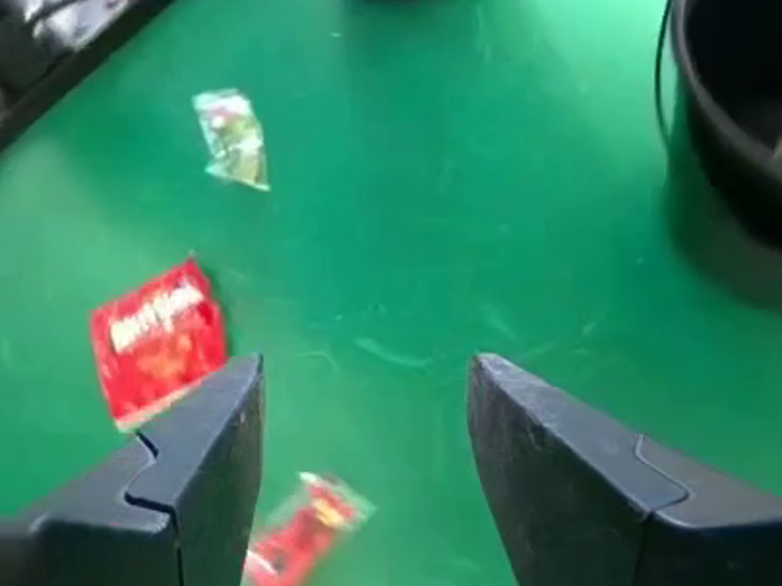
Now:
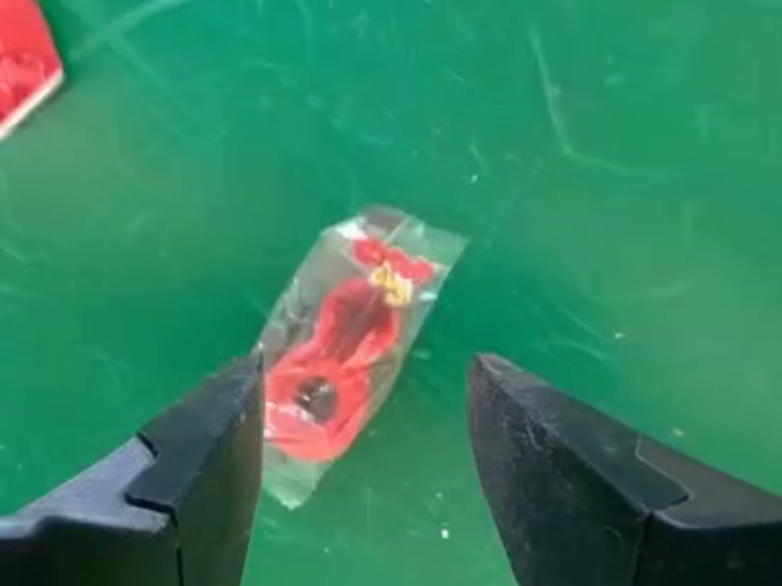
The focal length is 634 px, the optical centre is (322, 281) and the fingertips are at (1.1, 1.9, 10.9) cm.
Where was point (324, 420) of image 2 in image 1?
[281, 567]
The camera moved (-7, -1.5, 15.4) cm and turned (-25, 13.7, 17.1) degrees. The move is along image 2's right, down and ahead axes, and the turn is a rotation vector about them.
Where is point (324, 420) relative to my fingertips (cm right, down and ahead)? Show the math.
Match in image 1: (281, 567)
Lens distortion: small
Without the rotation = (281, 567) rotated by (25, -13.7, -17.1) degrees = (177, 301)
Parallax in x = 177 - 324 = -147 px
Pixels from centre = 177 - 322 = -145 px
Depth = (focal length * move right - pixels from centre * move ahead) / parallax = (634 * (-7) - (-145) * 15.4) / (-147) = (-4438 - (-2233)) / (-147) = -2205 / (-147) = 15.0 cm
Right of the camera = (x - centre x) * depth / focal length = (324 - 322) * 15.0 / 634 = 0.0 cm
Down from the camera = (y - centre y) * depth / focal length = (420 - 281) * 15.0 / 634 = 3.3 cm
From the fingertips = (right, down, depth) - fingertips = (0.0, 3.3, 15.0) - (1.1, 1.9, 10.9) = (-1.1, 1.4, 4.1) cm
Is that point where the fingertips would close? no
